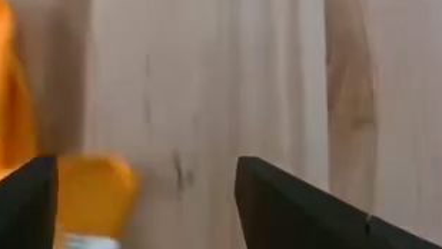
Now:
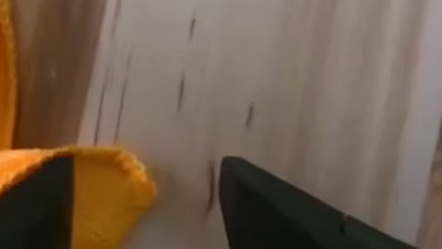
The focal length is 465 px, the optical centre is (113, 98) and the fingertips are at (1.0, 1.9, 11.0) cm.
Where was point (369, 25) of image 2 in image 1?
[264, 42]
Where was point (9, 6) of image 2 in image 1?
[22, 74]
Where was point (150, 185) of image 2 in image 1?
[134, 176]
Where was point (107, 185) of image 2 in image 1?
[103, 177]
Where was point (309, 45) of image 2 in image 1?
[227, 62]
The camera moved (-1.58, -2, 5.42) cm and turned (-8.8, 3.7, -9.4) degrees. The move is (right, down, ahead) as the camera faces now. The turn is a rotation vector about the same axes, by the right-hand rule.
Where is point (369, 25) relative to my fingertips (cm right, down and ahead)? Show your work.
Same point in image 1: (264, 42)
Lens distortion: small
With the camera's turn undone = (264, 42) rotated by (8.8, -3.7, 9.4) degrees = (248, -7)
Shift in x = 248 - 369 = -121 px
Pixels from centre = 248 - 113 = 135 px
Depth = (focal length × move right - pixels from centre × move ahead) / shift = (465 × (-1.58) - 135 × 5.42) / (-121) = (-734.7 - 731.7) / (-121) = -1466.4 / (-121) = 12.1 cm
Right of the camera = (x - centre x) × depth / focal length = (369 - 113) × 12.1 / 465 = 6.7 cm
Down from the camera = (y - centre y) × depth / focal length = (25 - 98) × 12.1 / 465 = -1.9 cm
From the fingertips = (right, down, depth) - fingertips = (6.7, -1.9, 12.1) - (1.0, 1.9, 11.0) = (5.7, -3.8, 1.1) cm
Between the fingers? no
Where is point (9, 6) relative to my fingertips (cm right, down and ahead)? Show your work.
Same point in image 1: (22, 74)
Lens distortion: small
With the camera's turn undone = (22, 74) rotated by (8.8, -3.7, 9.4) degrees = (-1, -17)
Shift in y = -17 - 6 = -23 px
Pixels from centre = -17 - 98 = -115 px
Depth = (focal length × move down - pixels from centre × move ahead) / shift = (465 × (-2) - (-115) × 5.42) / (-23) = (-930 - (-623.3)) / (-23) = -306.7 / (-23) = 13.3 cm
Right of the camera = (x - centre x) × depth / focal length = (9 - 113) × 13.3 / 465 = -3.0 cm
Down from the camera = (y - centre y) × depth / focal length = (6 - 98) × 13.3 / 465 = -2.6 cm
From the fingertips = (right, down, depth) - fingertips = (-3.0, -2.6, 13.3) - (1.0, 1.9, 11.0) = (-4.0, -4.5, 2.3) cm
Between the fingers? no
